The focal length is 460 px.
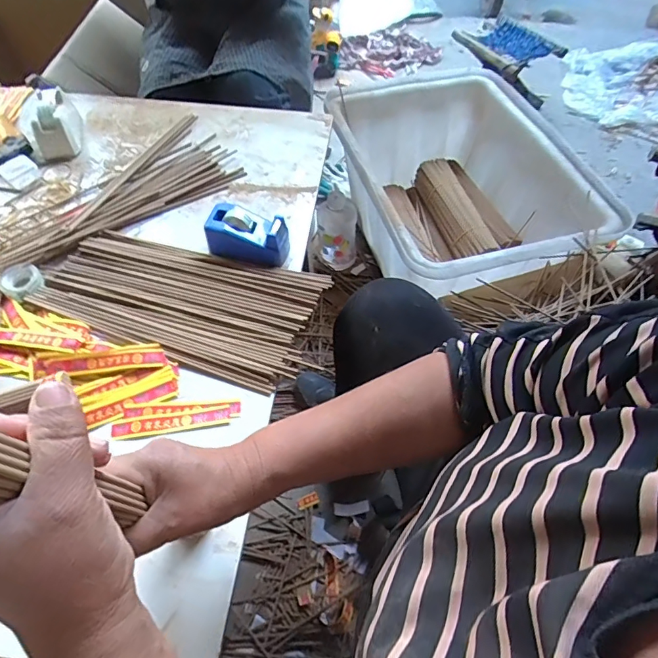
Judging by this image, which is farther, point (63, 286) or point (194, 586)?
point (63, 286)

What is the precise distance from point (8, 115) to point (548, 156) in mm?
970

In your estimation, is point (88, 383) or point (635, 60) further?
point (635, 60)

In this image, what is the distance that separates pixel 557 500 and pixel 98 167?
2.441ft

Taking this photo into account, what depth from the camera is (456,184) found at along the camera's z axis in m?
1.065

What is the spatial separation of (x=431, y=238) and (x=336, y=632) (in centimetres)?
79.7

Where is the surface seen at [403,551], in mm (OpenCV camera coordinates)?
(43, 129, 265)

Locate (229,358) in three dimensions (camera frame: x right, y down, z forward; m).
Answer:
(-0.110, 0.033, 0.505)

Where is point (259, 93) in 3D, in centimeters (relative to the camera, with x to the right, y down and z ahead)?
(-12.6, -42.7, 82.8)

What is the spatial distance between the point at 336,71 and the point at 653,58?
1.139 m

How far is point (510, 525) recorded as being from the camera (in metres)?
0.218

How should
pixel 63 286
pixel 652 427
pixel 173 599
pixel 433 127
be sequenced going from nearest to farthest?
pixel 652 427
pixel 173 599
pixel 63 286
pixel 433 127

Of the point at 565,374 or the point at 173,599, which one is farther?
the point at 173,599

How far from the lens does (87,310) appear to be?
1.748ft

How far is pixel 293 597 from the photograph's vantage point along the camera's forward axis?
75.4 cm

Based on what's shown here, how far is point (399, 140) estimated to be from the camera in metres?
1.149

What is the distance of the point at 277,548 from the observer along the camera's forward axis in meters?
0.794

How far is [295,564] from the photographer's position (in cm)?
78.2

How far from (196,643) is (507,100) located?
1.155 meters

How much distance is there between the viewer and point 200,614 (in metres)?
0.378

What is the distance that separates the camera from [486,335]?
34.8 cm

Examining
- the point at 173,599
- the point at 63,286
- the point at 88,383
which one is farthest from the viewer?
the point at 63,286

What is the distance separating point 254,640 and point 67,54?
1.146 metres
